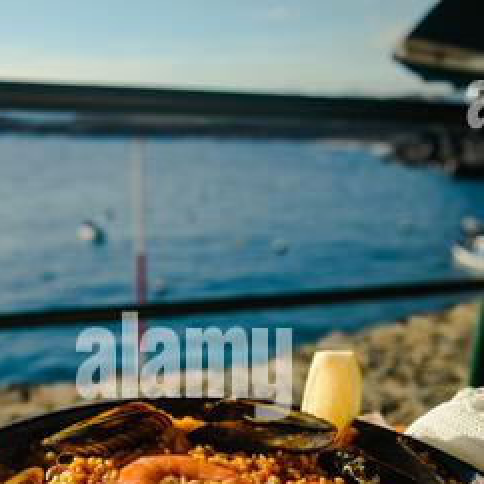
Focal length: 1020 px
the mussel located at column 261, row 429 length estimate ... 78 millimetres.
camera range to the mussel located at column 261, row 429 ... 556 millimetres.
